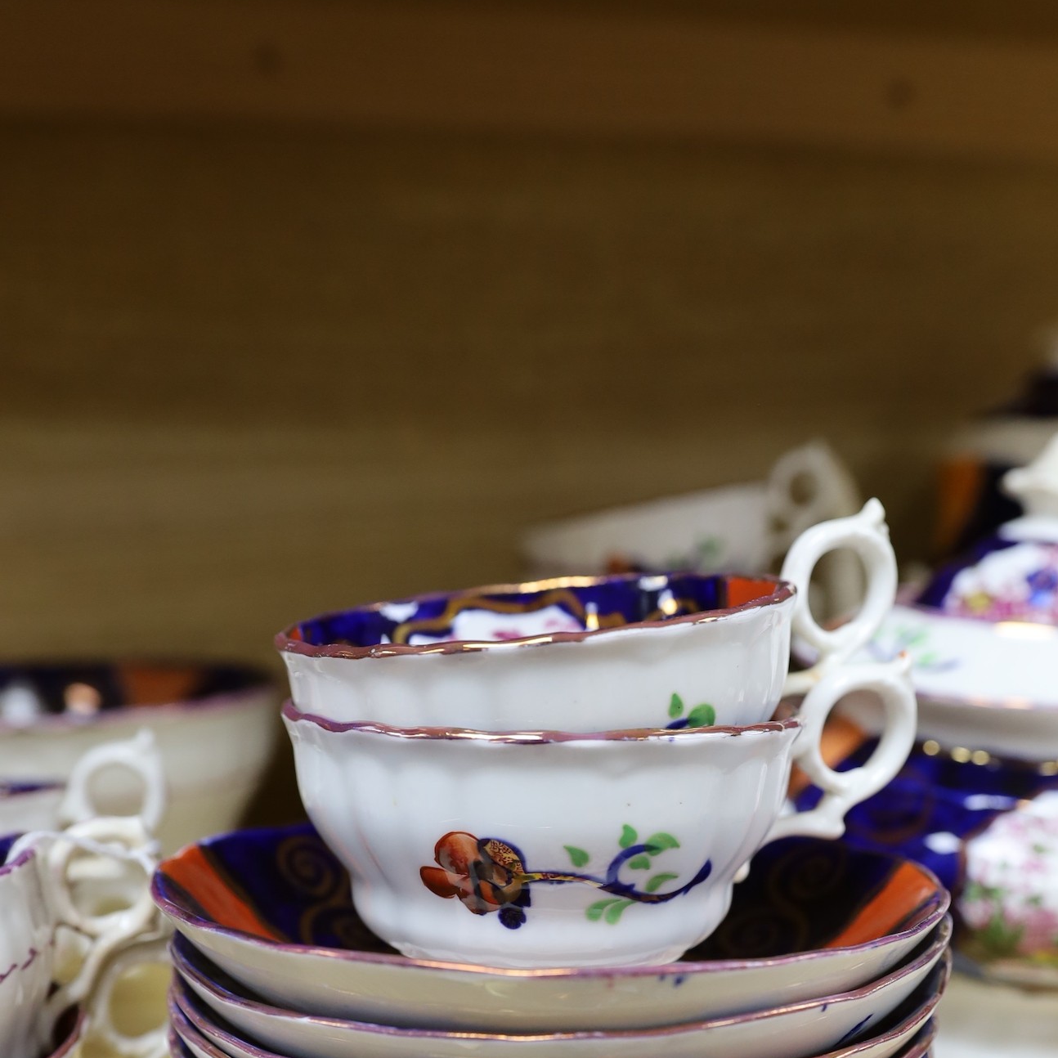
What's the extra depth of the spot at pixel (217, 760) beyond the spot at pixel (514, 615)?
98 mm

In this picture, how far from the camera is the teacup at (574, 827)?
385 mm

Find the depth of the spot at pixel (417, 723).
394 mm

